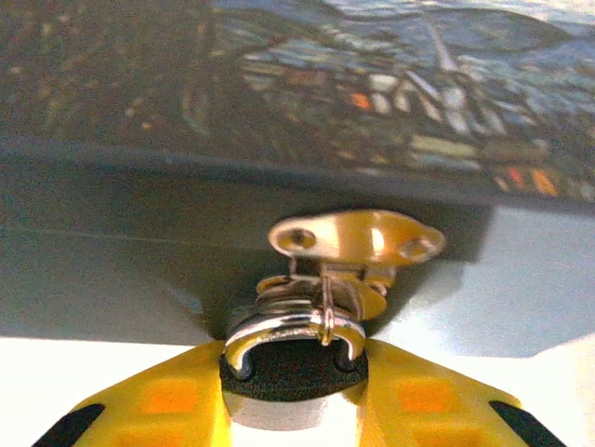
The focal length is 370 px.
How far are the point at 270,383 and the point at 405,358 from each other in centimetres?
2.9

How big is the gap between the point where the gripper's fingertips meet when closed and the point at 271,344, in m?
0.02

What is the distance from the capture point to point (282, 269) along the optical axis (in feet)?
0.21

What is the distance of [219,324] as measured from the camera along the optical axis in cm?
8.5

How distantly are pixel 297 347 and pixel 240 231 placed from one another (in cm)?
3.0

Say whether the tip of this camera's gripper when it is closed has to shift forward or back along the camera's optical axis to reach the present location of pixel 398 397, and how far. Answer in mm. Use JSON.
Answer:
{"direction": "back", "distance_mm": 29}

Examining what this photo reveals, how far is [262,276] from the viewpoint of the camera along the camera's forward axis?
67 millimetres

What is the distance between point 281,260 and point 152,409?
0.03 meters

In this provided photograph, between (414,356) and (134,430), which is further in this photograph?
(414,356)

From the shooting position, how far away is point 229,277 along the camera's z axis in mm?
68

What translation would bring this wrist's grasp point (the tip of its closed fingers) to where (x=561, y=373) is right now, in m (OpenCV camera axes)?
(0.184, 0.067, 0.155)

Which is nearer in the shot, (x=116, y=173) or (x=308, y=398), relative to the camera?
(x=116, y=173)

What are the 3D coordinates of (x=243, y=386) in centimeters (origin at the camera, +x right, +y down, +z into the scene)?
(-0.9, 3.1, 6.9)

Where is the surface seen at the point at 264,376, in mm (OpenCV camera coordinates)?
(-5, 29, 71)

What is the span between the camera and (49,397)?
0.19m

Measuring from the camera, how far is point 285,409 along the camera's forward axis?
0.07 meters

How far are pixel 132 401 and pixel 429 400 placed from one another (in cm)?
5.2

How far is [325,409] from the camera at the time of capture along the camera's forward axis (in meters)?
0.07

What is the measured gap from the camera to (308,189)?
5.0cm

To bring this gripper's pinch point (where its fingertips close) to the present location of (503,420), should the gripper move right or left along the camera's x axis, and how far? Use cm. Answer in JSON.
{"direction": "right", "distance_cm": 3.3}

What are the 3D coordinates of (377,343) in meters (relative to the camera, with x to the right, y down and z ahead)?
(0.019, 0.026, 0.081)

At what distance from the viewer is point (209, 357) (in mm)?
80

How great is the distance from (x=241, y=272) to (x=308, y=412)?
0.103 feet
